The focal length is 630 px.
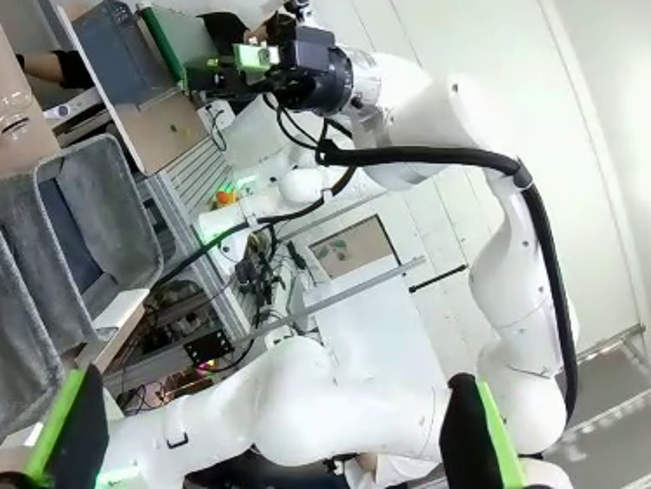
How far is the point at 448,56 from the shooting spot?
3.512 meters

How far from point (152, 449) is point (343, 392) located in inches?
11.45

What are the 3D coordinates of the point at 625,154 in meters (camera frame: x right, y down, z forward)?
(1.712, -0.496, 3.285)

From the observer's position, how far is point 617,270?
12.833 feet

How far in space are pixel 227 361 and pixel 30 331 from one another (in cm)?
145.2

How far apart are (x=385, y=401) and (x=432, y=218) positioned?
120.38 inches

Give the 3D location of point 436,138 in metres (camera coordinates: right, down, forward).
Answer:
(0.130, -0.122, 0.718)

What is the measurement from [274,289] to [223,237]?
421mm

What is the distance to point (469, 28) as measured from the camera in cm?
345.6

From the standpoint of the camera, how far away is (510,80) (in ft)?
11.612

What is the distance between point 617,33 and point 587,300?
185.9 centimetres

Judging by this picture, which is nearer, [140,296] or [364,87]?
[364,87]

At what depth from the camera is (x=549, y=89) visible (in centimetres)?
353.9

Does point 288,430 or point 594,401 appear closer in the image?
point 288,430

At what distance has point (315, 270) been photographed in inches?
97.40

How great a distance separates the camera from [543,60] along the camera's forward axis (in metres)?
3.479

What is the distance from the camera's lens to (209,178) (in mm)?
2396

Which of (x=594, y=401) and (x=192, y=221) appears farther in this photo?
(x=594, y=401)

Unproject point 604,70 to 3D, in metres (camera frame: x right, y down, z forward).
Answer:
(1.526, -0.913, 3.096)

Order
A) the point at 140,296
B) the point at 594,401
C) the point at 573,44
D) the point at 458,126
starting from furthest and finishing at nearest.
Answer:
the point at 594,401 > the point at 573,44 > the point at 140,296 > the point at 458,126

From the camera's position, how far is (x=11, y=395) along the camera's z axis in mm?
563

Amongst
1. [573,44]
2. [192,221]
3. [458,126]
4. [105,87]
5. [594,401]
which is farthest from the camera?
[594,401]

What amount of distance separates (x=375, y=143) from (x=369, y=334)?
115.5cm
